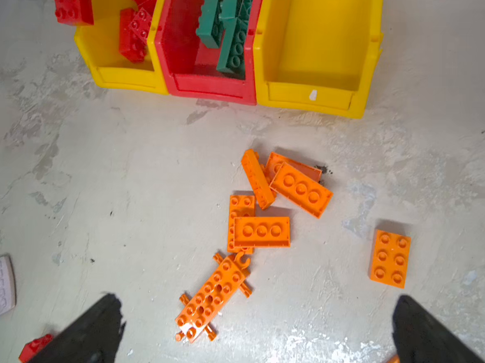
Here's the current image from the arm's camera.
> Want the bare yellow bin at (x=317, y=41) farther from the image centre? Push it from which side, left or right?
left
> Using clock directions with 12 straight ahead, is the bare yellow bin at (x=317, y=41) nearer 3 o'clock or 9 o'clock for someone in front of the camera facing it?
9 o'clock
